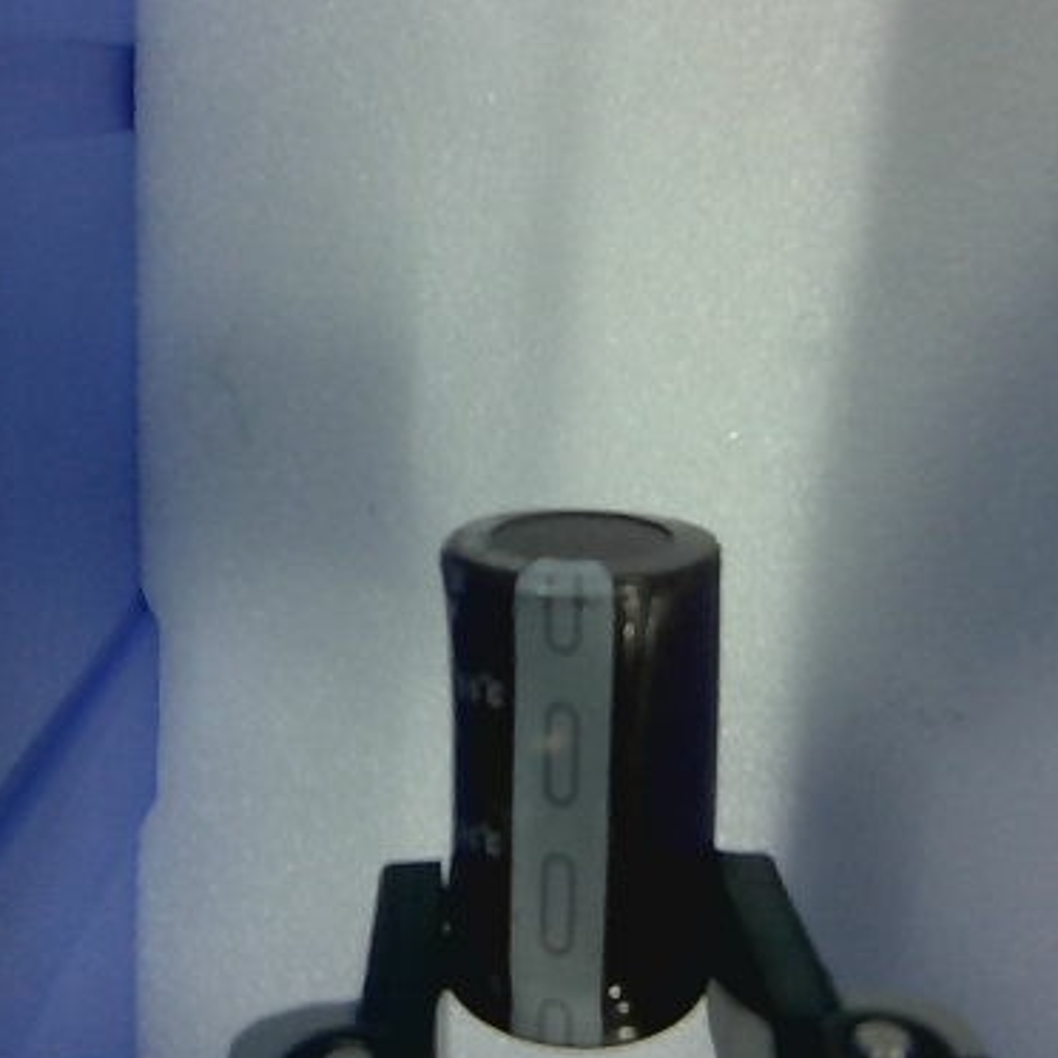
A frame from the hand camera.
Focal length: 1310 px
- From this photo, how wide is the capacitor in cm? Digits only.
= 2.8
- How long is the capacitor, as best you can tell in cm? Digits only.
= 5.5
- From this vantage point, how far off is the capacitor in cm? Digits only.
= 13.1
